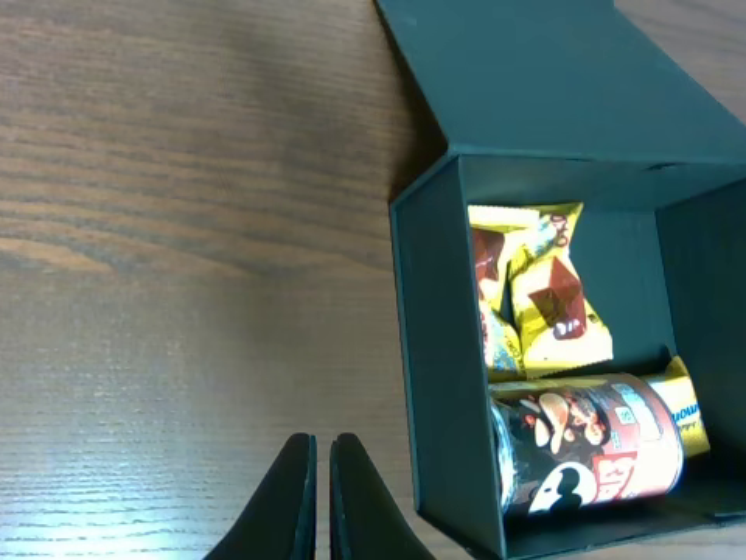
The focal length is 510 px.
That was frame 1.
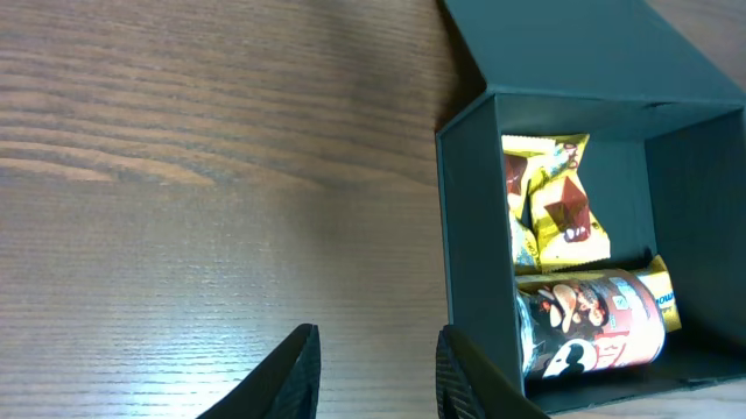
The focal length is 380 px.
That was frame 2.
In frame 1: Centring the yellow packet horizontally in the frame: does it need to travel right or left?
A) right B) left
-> B) left
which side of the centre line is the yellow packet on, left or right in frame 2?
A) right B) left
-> A) right
